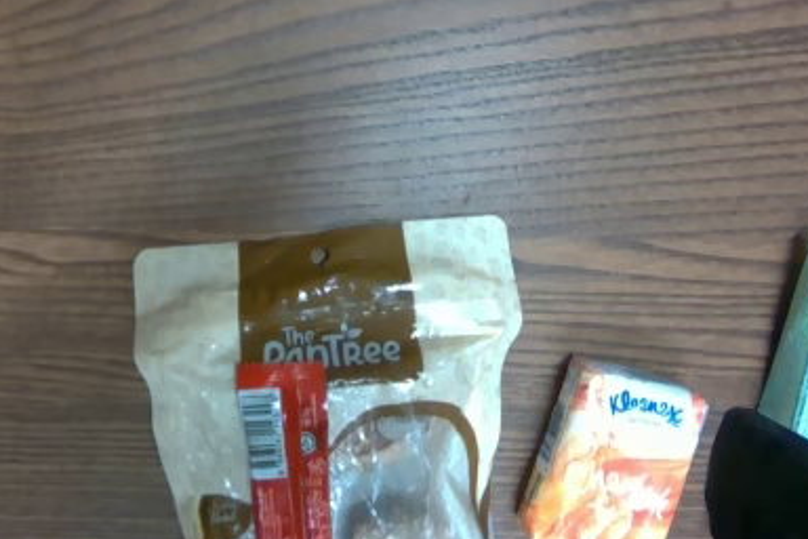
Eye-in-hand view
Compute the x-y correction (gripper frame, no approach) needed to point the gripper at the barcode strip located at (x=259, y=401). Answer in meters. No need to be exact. left by 0.03 m, down by 0.10 m
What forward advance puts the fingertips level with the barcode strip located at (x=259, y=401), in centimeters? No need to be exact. 12 cm
